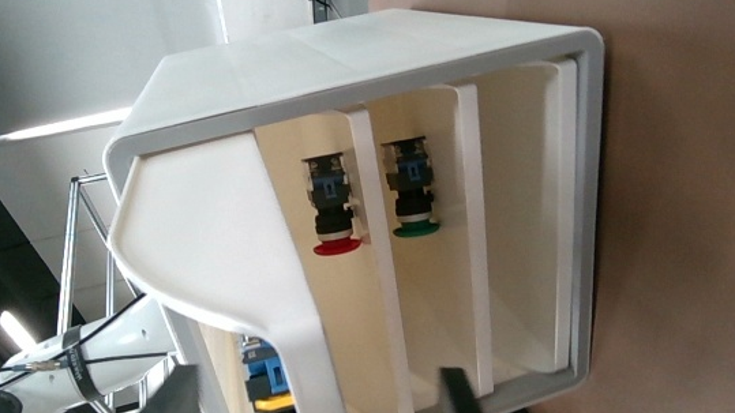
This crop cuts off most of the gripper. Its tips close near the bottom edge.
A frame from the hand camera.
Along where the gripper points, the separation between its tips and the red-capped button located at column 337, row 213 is 25.5cm.
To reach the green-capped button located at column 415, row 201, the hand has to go right.
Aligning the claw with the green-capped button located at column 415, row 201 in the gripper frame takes 6.1cm right and 4.3cm up.
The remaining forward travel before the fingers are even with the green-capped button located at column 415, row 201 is 26.5cm.
